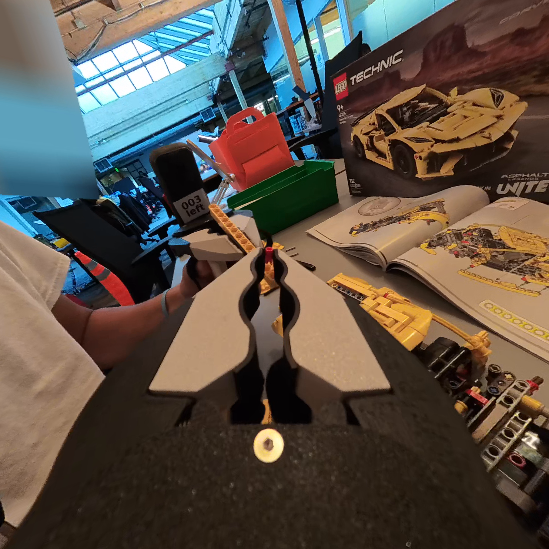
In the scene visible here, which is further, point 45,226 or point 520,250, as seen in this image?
point 45,226

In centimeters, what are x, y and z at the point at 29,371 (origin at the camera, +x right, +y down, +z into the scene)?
(-22.7, 9.0, 22.5)

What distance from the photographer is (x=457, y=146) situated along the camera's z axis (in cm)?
38.8

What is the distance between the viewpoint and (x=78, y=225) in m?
1.072

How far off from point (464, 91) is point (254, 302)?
457 mm

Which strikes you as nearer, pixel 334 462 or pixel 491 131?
pixel 334 462

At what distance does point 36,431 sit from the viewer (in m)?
0.210

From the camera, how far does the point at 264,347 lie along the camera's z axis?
12.83 inches

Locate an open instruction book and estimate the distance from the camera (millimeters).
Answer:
[454,254], 291 millimeters

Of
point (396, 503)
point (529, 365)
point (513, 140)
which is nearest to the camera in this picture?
point (396, 503)

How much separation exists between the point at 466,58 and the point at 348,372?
47.5 centimetres

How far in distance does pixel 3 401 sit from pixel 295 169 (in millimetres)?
784

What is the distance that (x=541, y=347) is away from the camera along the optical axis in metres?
0.200

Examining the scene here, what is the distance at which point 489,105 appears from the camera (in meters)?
0.333

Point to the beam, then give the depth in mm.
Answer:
(230, 229), 188 mm

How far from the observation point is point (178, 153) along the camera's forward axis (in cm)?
25.5

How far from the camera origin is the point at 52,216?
96.1 cm

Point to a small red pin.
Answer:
(268, 250)

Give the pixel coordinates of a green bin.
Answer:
(284, 200)

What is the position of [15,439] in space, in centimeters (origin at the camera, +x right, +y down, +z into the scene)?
(-21.0, 13.4, 19.6)

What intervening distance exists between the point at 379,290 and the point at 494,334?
104 millimetres
